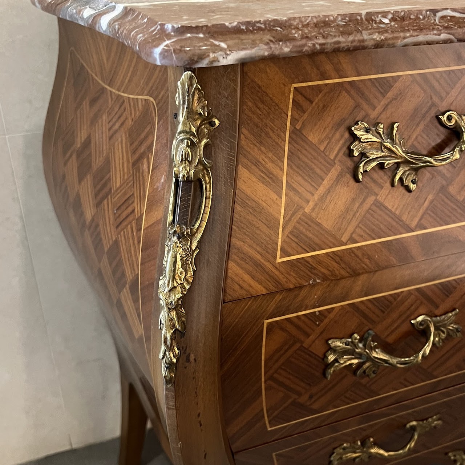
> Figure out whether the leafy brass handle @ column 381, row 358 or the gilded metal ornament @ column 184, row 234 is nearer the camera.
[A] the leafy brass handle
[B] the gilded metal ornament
B
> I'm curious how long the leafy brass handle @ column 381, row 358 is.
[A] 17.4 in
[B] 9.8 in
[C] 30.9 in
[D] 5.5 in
D
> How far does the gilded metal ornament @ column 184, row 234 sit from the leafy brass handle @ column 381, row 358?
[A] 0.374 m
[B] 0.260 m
B
